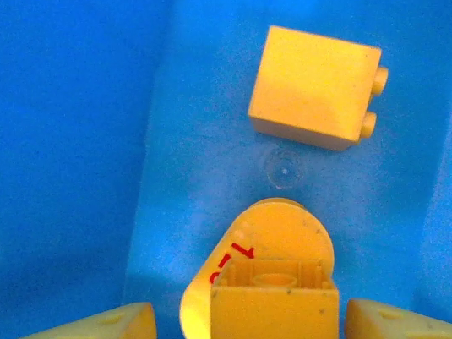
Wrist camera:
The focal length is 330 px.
1. If I wanted my jaws lined up with the yellow-orange lego seen at (318, 82), how far would I slide sideways in centimetres?
2.3 cm to the right
2. Please report the left/right offset of the blue bin seen at (121, 155) from the gripper. (Unit: centimetres)
5.1 cm to the left
